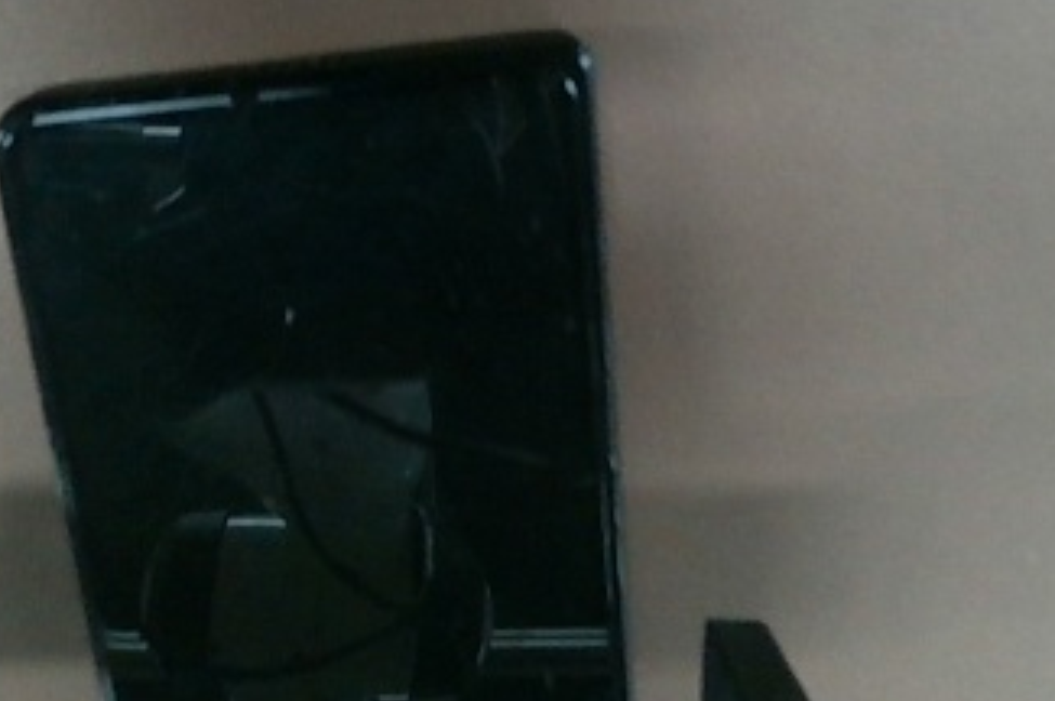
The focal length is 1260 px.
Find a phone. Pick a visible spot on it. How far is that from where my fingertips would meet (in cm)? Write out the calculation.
Where the fingertips would meet: pixel (344, 647), depth ≈ 16.4 cm
Phone: pixel (313, 290), depth ≈ 15.0 cm
Ahead = object depth - fingertip depth = 15.0 - 16.4 = -1.4 cm
Right of the fingertips ≈ -0.3 cm
Down from the fingertips ≈ -4.8 cm
Straight-line distance = √(ahead² + right² + down²) = √((-1.4)² + (-0.3)² + (-4.8)²) = 5.0 cm
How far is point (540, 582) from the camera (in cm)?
16.1
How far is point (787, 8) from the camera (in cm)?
15.4
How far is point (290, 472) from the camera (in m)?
0.156
